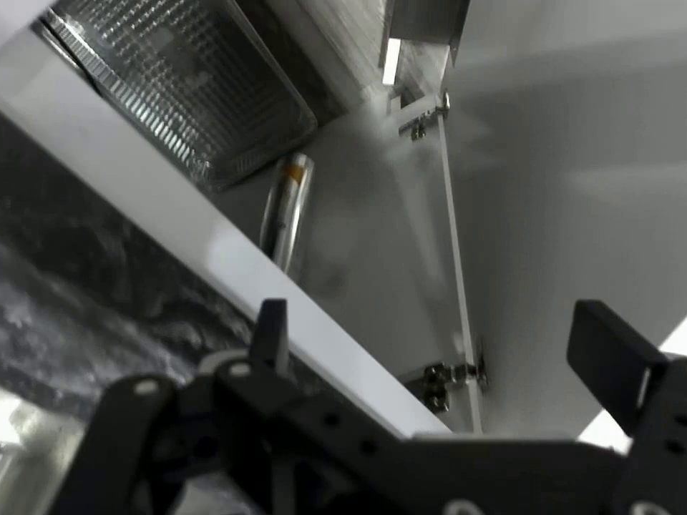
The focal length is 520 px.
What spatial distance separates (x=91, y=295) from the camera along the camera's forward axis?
0.656 feet

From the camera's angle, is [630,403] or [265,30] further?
[265,30]

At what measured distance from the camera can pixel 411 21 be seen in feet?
2.881

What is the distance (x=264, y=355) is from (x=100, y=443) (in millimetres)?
42

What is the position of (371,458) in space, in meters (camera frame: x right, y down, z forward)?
(0.004, 0.032, 0.083)

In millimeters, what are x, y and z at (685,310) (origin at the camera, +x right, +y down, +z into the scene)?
(161, 25, 253)

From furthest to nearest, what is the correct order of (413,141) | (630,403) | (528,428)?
(413,141) → (528,428) → (630,403)

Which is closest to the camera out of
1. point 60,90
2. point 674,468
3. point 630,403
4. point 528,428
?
point 674,468

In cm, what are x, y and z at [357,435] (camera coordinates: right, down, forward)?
(0.2, 3.0, 8.8)

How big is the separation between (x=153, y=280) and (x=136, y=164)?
76mm

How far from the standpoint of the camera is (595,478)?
87 millimetres

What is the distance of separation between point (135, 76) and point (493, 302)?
0.813 m

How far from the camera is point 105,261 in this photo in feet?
0.650

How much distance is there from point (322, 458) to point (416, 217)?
0.636 metres

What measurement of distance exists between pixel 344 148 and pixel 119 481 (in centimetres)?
88.8

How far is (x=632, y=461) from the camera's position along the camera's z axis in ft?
0.265

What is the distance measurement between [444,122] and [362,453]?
0.780 m

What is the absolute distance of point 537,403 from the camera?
413 millimetres

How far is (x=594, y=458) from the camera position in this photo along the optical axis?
0.092 m

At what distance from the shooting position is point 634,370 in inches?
5.10

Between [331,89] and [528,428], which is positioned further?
[331,89]

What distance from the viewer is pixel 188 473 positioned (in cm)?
11.3

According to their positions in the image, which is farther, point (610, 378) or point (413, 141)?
point (413, 141)
